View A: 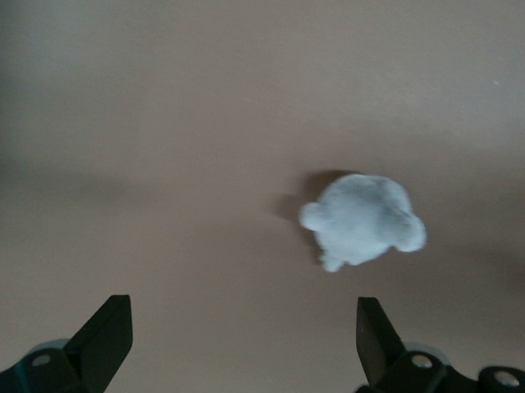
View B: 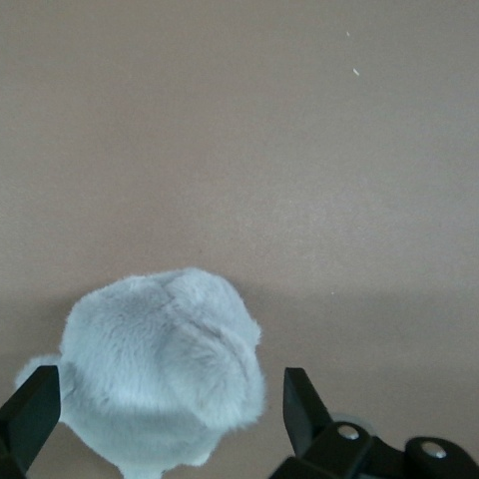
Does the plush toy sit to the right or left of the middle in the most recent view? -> Left
